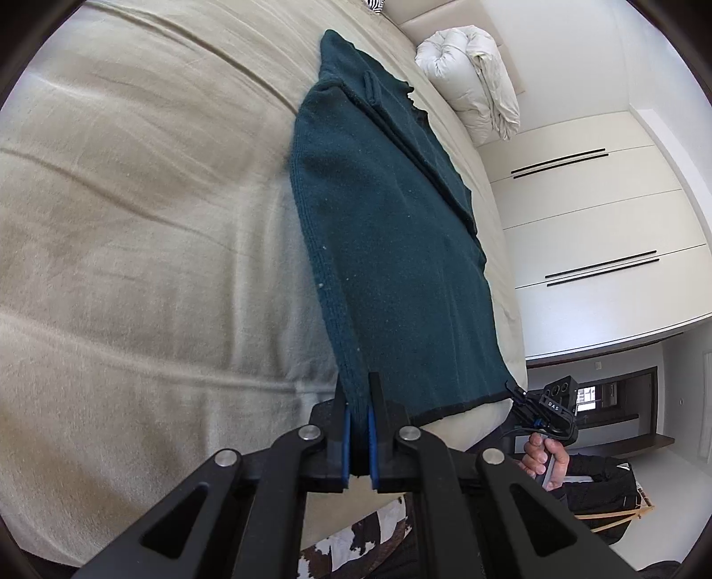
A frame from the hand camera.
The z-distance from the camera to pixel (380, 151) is 26.6 cm.
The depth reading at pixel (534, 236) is 172.2 cm.
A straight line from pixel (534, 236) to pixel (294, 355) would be 218.4 cm long.
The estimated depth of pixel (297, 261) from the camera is 15.8 cm.
